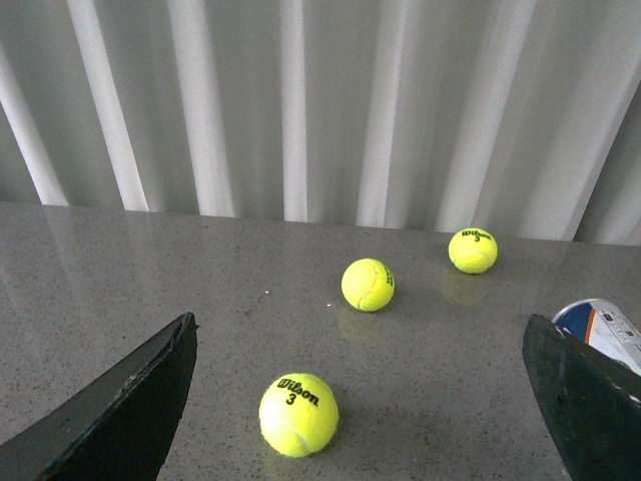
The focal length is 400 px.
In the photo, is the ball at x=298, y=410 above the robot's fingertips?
No.
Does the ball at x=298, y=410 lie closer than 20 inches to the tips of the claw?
Yes.
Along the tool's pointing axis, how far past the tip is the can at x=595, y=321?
It's 20.1 centimetres.
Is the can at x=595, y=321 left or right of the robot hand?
From what I can see, right.
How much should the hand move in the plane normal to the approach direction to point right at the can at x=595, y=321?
You'd move 24.2 centimetres right and 17.0 centimetres down.
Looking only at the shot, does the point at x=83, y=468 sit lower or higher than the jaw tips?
The point at x=83, y=468 is lower in the shot.
